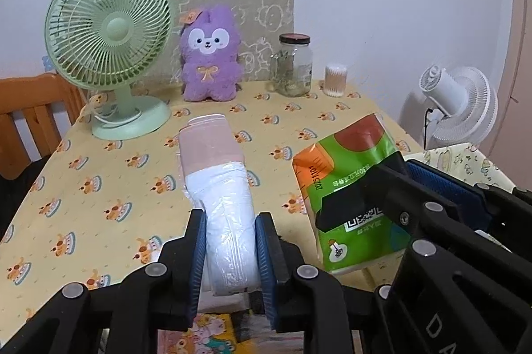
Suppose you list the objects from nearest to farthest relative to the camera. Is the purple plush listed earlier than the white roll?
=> No
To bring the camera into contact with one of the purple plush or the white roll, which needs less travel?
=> The white roll
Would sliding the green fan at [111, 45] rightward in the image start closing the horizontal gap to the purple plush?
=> Yes
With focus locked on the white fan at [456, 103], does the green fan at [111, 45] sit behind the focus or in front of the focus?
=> In front of the focus
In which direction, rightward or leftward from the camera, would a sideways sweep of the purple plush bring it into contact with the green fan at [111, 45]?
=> Leftward
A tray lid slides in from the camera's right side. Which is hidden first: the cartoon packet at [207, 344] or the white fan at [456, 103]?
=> The white fan
